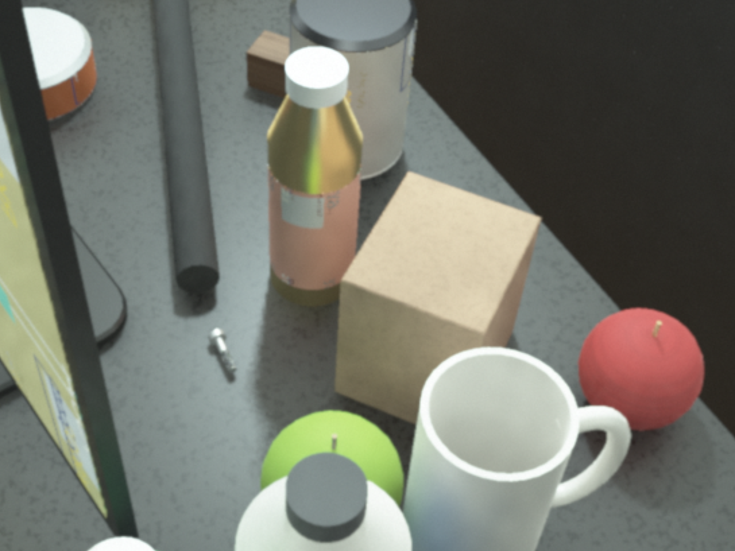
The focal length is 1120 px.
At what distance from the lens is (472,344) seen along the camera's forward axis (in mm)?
526

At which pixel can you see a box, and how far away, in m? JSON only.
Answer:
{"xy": [429, 291], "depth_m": 0.532}

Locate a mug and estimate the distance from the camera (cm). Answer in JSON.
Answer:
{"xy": [501, 434], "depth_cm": 53.2}

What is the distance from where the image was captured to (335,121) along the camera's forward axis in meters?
0.553

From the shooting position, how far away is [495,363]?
0.492 metres

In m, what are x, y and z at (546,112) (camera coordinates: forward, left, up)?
(1.169, -0.186, 0.169)

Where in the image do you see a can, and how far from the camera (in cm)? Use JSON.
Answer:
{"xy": [370, 50], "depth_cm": 62.9}

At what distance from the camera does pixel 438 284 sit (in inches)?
21.08

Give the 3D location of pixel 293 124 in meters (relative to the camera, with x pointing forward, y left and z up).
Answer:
(0.554, 0.037, 0.074)

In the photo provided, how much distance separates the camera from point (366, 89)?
65.0 centimetres

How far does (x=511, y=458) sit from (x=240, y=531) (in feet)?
0.524

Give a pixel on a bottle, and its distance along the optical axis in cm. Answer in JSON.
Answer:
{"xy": [313, 181], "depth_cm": 56.7}

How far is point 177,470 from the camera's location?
56.9 centimetres

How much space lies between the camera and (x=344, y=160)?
0.565 m

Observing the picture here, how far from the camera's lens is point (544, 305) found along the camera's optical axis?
2.144ft
